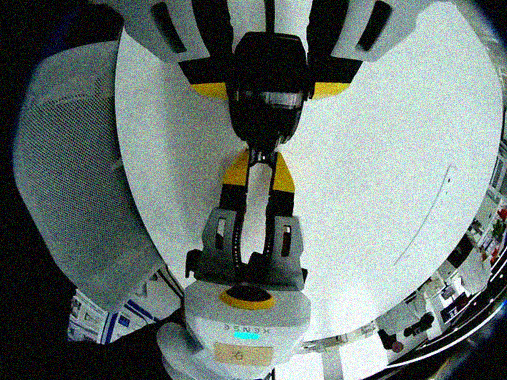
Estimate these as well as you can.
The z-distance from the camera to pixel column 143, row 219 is 23.6 cm.
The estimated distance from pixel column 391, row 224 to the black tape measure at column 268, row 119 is 30.8 cm.
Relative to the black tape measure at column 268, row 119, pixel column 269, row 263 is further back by 4.0 cm.
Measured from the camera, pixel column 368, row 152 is 18.0 cm away.
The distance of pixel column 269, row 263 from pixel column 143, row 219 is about 24.0 cm.
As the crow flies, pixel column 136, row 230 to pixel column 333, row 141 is 35.1 cm.
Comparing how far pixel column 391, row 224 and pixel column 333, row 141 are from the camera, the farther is pixel column 391, row 224.
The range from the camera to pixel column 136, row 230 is 24.0 cm.
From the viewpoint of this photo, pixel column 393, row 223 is 23.9 cm away.
